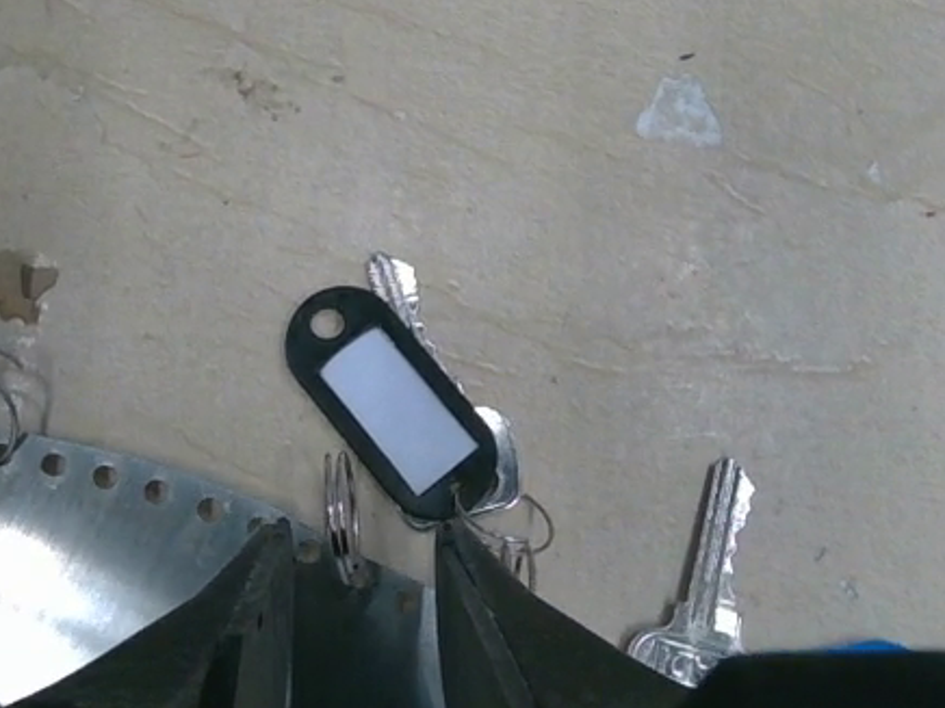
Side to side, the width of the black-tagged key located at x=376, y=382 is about 0.022 m.
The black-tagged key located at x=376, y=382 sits 0.173 m from the camera.
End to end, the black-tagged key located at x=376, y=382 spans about 0.048 m.
